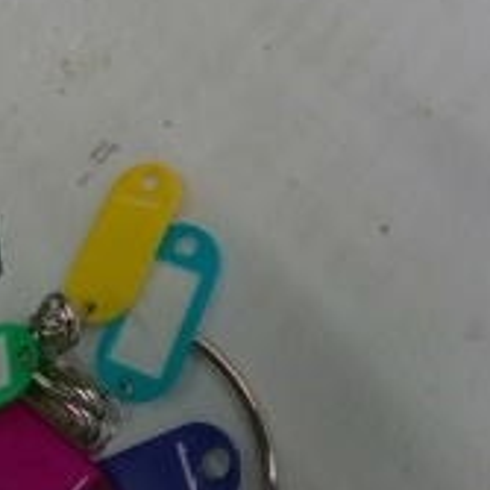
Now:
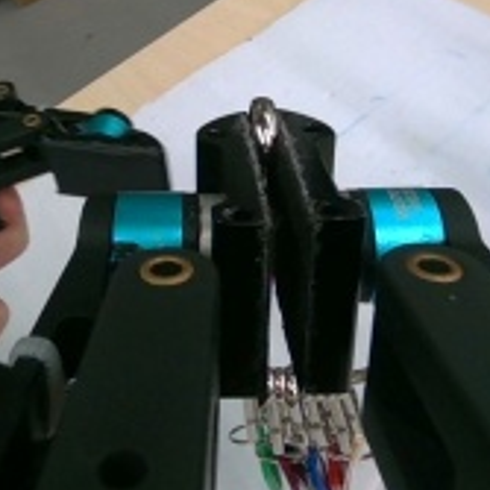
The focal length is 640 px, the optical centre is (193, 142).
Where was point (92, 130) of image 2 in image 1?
moved
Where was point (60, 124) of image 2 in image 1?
moved
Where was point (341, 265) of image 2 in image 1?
on the gripper
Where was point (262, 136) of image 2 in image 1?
moved
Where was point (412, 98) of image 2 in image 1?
out of view
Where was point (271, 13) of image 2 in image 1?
out of view
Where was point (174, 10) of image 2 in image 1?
out of view
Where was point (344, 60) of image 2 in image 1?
out of view
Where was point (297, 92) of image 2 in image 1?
out of view
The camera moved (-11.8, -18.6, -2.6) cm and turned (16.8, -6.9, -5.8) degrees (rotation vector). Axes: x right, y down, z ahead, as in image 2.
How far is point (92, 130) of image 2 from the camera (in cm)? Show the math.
Same point in image 1: it moved, so can't triangulate
Estimated depth ~ 19.9 cm
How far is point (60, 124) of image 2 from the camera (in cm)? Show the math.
Same point in image 1: it moved, so can't triangulate
Estimated depth ~ 20.2 cm
